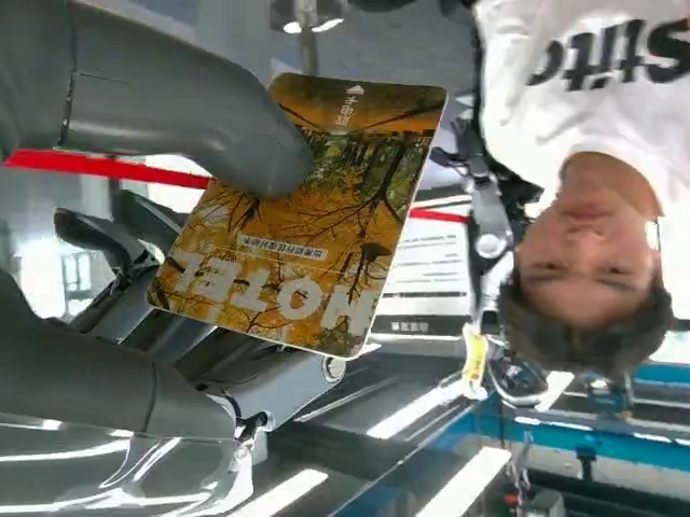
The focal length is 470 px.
the spot at pixel [40, 157] depth: 1.0 m
the spot at pixel [451, 191] distance from viewpoint: 7.6 m
extra camera distance the spot at pixel [396, 289] compared to the spot at pixel [498, 206]: 6.5 m
viewer distance to the spot at pixel [530, 396]: 1.9 m
